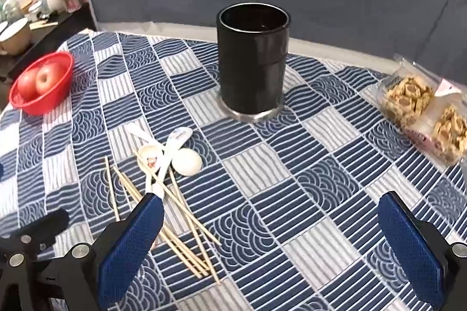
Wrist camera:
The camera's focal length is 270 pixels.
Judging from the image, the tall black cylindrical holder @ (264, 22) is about 7.6 inches long.
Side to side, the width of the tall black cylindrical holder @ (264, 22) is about 3.8 inches.
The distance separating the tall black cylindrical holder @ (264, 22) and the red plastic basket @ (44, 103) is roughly 17.7 inches.
